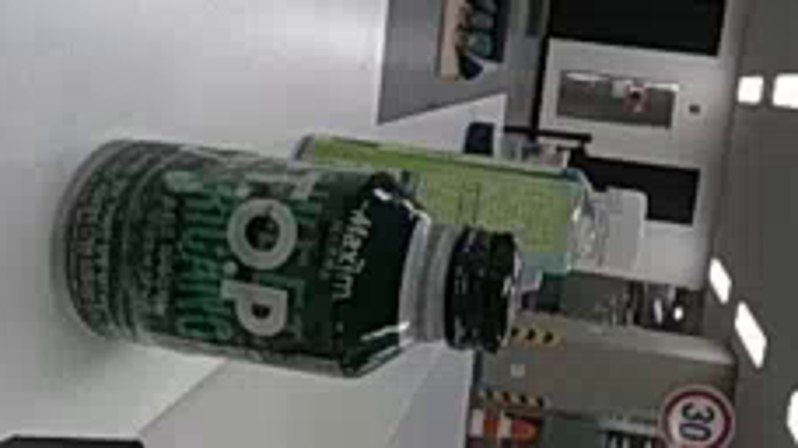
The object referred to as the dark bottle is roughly 13.6 cm long.
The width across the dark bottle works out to 5.7 cm.
